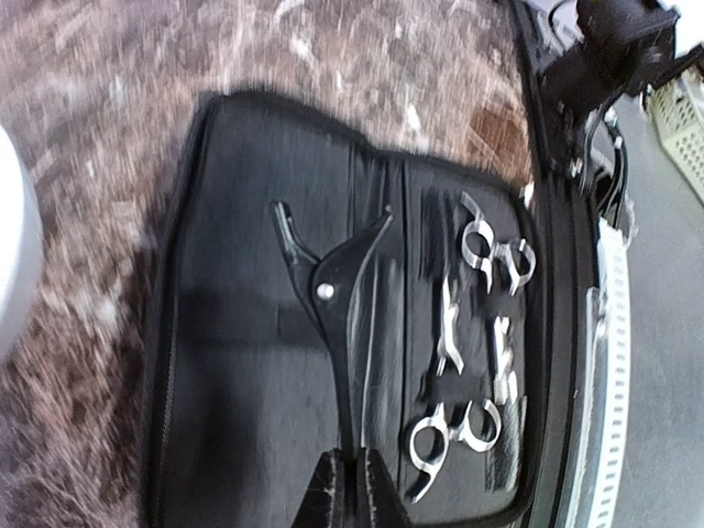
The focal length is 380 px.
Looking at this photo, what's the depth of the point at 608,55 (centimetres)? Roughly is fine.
21 cm.

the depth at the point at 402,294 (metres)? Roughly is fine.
0.19 m.

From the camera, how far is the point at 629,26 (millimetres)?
185 mm.

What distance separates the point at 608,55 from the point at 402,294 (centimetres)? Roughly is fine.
25 cm.

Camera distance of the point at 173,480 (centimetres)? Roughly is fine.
11 cm.

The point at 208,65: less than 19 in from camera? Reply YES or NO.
YES.

